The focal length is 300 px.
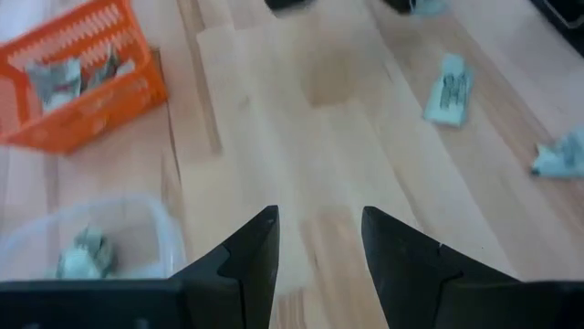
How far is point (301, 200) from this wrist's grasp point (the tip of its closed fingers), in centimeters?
13.2

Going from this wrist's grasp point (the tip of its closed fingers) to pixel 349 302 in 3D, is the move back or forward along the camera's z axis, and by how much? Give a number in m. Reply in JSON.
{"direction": "forward", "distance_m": 0.101}

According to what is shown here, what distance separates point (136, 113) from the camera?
11.59 inches

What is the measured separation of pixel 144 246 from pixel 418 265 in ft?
0.795

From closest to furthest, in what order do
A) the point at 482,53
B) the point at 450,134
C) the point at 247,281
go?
the point at 247,281, the point at 450,134, the point at 482,53

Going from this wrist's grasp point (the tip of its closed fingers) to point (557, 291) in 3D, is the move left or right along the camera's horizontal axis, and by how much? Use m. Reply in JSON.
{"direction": "right", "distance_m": 0.022}

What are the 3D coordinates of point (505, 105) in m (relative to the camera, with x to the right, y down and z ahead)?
(0.176, -0.052, 0.244)

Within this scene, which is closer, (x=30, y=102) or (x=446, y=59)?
(x=446, y=59)

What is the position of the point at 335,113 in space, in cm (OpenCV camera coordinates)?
(3.7, -4.8, 26.5)

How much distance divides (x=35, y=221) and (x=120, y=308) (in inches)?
12.79

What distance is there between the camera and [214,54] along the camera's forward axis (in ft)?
1.022

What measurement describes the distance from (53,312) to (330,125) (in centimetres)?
24.1

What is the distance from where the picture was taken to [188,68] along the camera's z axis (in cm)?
31.0

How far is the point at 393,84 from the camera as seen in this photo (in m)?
0.267

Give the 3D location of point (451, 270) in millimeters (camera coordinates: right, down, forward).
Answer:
(33, 21, 61)

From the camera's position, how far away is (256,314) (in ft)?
0.235

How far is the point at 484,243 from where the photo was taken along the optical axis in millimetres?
210

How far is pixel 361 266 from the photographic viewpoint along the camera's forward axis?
0.217 metres

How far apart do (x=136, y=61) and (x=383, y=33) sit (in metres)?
0.260

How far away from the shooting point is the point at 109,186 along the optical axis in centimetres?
27.3

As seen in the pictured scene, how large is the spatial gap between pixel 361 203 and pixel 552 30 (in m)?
0.235

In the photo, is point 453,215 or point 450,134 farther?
point 450,134

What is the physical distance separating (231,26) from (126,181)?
0.195 m

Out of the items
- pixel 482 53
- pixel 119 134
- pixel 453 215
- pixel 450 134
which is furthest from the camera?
pixel 119 134

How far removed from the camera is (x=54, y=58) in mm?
302

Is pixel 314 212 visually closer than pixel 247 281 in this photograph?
No

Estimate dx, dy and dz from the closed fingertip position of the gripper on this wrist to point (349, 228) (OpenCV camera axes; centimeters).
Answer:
(3.3, 2.8, 11.9)
